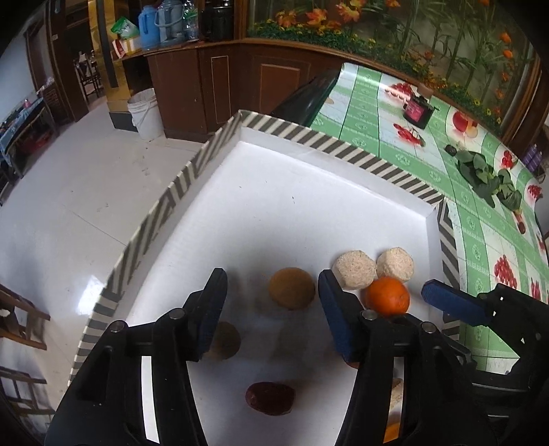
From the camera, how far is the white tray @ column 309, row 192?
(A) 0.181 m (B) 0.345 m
(A)

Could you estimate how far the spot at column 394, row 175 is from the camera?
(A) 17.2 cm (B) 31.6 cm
(A)

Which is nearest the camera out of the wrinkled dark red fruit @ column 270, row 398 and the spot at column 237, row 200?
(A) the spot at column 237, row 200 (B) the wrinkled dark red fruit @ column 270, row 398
(B)

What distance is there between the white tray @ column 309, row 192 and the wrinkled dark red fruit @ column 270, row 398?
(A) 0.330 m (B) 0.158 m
(B)

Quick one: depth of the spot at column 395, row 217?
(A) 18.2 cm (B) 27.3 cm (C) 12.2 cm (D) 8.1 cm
(A)

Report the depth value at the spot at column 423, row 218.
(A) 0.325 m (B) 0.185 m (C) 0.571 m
(B)

